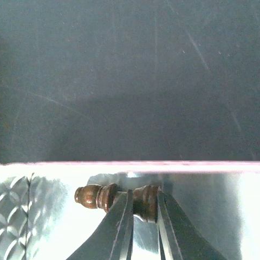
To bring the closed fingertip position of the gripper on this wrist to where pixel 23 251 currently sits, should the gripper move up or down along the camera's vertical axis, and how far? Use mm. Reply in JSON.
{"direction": "down", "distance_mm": 32}

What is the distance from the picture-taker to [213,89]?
11.1 cm

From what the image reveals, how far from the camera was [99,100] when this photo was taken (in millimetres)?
124

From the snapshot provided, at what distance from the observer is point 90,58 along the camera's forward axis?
0.425 ft

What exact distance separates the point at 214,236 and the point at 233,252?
0.011 meters

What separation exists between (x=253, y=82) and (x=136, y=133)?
0.067 meters

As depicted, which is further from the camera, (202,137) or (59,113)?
(59,113)

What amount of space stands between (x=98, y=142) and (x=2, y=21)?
0.363 feet

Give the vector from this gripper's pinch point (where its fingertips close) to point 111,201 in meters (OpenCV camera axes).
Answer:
(-0.016, 0.001, 0.006)

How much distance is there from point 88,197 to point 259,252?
0.084 m

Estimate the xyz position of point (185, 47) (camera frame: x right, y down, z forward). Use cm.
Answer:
(3.1, -4.6, 11.7)

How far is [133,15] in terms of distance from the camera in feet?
0.416

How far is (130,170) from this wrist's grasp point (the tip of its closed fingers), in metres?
0.023

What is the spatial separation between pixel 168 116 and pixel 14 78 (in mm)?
102

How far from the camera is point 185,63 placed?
0.116m

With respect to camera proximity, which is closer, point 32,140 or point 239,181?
point 239,181

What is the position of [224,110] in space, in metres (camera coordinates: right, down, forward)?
(0.049, -0.010, 0.108)

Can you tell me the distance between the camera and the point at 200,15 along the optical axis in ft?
0.385

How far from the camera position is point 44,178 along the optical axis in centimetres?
12.2

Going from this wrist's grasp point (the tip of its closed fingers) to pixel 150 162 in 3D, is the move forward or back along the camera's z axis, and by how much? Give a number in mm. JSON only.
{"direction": "forward", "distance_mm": 18}

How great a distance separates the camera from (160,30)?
0.122 meters

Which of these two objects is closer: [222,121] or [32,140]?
[222,121]

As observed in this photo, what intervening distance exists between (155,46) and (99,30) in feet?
0.122

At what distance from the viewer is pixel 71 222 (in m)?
0.117

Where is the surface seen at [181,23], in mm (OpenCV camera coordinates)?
(30, -60, 119)
